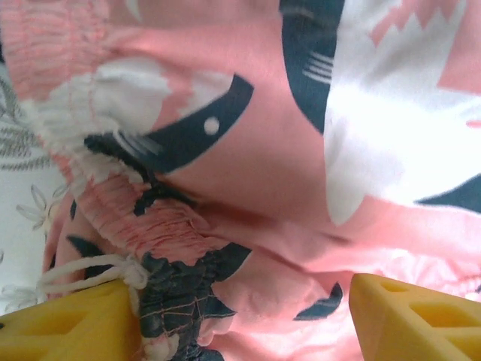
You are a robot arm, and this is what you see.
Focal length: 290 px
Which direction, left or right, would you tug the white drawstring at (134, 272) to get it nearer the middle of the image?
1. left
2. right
2
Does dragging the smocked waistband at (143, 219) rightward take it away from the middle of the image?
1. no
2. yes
1
